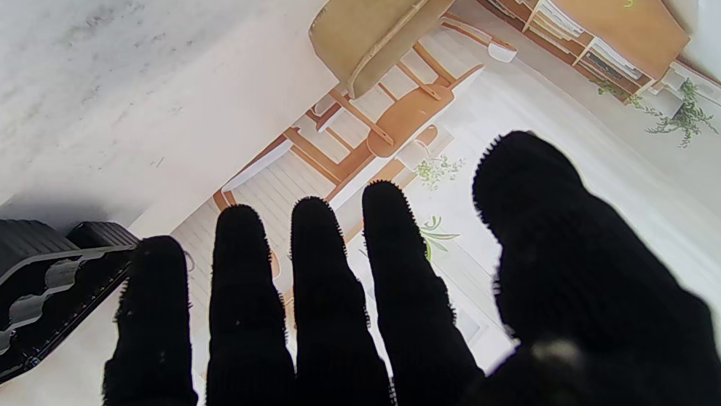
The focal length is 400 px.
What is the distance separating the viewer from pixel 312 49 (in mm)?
371

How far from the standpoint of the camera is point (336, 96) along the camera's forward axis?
0.598 meters

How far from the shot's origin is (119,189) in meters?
0.289

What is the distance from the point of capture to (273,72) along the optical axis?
1.118ft

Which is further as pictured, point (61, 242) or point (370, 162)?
point (370, 162)

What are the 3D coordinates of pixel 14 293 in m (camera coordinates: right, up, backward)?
(-0.207, -0.054, -0.238)

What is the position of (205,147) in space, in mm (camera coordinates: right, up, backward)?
(-138, 49, -352)

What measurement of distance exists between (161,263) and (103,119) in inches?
5.74

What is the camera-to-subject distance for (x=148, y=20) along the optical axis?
184 mm

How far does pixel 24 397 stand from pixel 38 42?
0.515 m

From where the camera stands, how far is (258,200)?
0.568 m

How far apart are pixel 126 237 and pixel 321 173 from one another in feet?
1.030

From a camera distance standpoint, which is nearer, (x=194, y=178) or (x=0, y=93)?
(x=0, y=93)

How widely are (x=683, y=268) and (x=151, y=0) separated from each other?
76.7 centimetres

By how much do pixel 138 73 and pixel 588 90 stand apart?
0.740 metres

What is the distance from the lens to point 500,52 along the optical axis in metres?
0.705

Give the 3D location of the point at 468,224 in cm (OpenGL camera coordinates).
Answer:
(16.4, -3.3, -60.2)

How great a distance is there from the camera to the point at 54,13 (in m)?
0.146

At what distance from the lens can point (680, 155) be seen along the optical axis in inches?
27.04

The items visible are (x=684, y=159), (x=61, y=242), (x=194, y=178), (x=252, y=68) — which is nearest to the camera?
(x=61, y=242)

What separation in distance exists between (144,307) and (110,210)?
0.245 m

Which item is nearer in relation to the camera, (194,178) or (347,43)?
(347,43)

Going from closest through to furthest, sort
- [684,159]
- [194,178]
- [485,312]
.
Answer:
[194,178]
[485,312]
[684,159]
